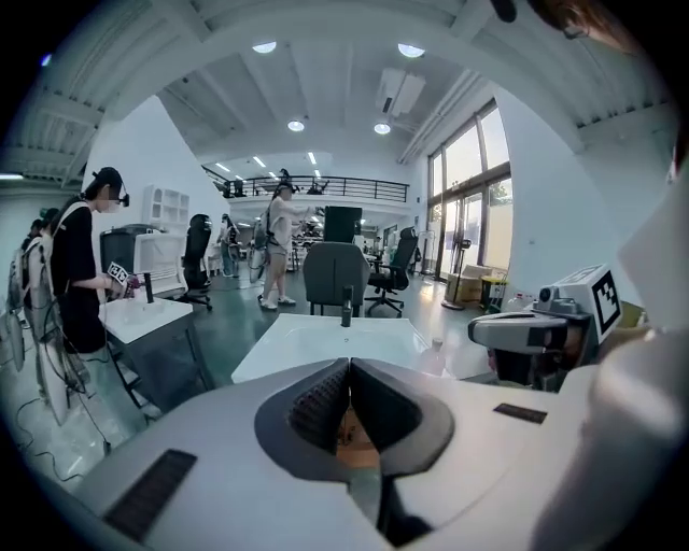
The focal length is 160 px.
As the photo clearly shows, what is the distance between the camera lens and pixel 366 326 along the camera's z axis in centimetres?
69.8

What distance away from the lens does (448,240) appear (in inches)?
159.11

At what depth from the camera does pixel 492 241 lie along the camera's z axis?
261.2 cm

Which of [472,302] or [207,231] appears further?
[472,302]

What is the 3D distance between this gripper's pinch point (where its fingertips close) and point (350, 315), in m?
0.562

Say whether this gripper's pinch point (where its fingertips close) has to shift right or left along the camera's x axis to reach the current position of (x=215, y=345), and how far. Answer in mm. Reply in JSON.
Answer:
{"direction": "left", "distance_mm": 1112}

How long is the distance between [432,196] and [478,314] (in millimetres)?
4499

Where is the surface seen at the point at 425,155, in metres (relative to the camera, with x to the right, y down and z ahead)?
(2.871, -4.473, 4.741)

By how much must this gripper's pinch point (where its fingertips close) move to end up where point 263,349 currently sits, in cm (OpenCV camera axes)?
(-28.5, 18.2, 37.3)

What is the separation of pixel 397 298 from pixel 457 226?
276.8 cm

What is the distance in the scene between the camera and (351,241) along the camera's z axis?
5.373 feet

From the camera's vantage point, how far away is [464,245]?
2.180 metres

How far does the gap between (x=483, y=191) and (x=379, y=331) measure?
406.1cm

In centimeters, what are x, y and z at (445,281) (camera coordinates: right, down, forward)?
(274.2, 8.1, 413.6)

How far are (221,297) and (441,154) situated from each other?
673.6cm

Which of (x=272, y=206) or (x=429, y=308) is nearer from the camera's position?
(x=272, y=206)

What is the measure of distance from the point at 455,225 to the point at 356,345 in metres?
4.522

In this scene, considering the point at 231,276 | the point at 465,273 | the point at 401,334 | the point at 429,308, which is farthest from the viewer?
the point at 231,276

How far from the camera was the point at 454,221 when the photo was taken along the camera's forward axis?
3754 mm

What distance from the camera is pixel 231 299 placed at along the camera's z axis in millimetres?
2150

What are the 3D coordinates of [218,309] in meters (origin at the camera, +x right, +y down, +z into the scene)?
(-1.647, 0.397, 1.757)

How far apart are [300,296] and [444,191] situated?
4.850 m

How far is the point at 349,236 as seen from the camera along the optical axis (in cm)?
162.8

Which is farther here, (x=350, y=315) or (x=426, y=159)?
(x=426, y=159)

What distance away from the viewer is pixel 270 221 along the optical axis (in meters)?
1.879

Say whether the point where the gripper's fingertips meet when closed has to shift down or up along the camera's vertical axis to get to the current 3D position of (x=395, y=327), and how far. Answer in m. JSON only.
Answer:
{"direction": "down", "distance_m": 0.167}

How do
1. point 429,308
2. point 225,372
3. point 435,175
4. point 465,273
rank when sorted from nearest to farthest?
point 225,372
point 429,308
point 465,273
point 435,175
